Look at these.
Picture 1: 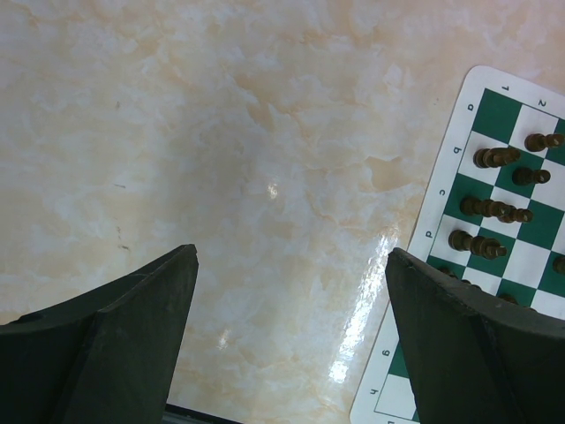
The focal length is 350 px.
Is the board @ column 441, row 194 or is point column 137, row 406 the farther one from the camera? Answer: The board @ column 441, row 194
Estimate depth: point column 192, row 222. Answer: 10.8 inches
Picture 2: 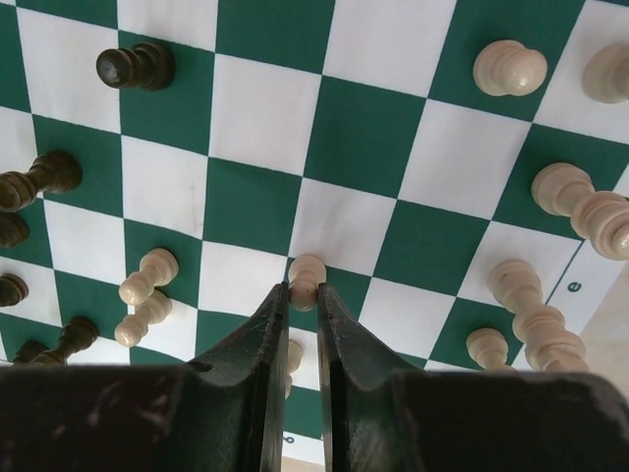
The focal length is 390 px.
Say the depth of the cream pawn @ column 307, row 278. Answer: 5.9 inches
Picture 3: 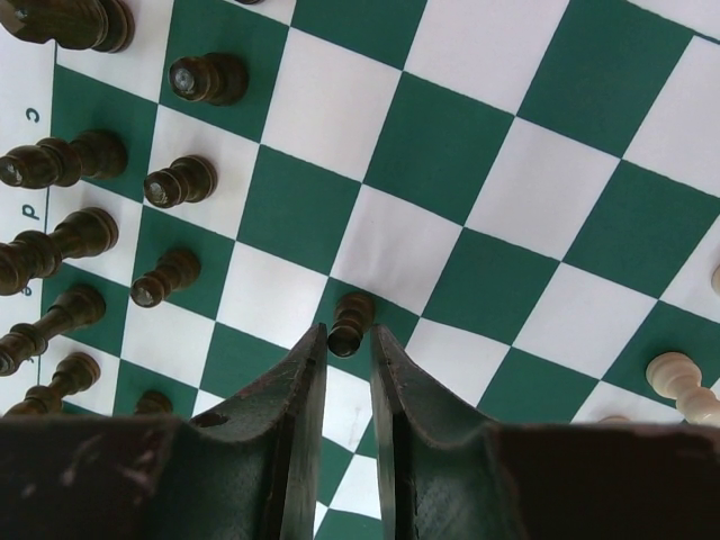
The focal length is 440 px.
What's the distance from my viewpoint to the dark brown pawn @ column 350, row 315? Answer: 6.0 inches
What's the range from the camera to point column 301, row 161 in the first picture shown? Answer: 10.9 inches
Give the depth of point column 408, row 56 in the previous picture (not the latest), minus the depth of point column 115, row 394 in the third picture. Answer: -2.9 inches
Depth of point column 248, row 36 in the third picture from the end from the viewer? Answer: 10.4 inches
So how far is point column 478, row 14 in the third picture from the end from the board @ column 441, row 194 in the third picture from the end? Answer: 5.9 inches
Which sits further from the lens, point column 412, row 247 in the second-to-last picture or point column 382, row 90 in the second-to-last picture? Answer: Point column 412, row 247 in the second-to-last picture
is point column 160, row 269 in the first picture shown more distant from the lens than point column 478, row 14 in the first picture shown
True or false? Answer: False
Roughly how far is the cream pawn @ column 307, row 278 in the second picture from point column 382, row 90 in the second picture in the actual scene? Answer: 2.9 inches
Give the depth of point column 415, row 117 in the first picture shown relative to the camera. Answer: 11.2 inches
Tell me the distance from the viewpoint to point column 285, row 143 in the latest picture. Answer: 5.8 inches
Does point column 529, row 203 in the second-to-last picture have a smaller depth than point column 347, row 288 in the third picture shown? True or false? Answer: True
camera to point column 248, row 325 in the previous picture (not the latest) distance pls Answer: 3.9 inches
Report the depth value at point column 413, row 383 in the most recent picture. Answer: 3.7 inches
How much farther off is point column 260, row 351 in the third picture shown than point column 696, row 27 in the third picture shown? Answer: 2.3 inches
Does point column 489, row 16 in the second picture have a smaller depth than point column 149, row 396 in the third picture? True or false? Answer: True
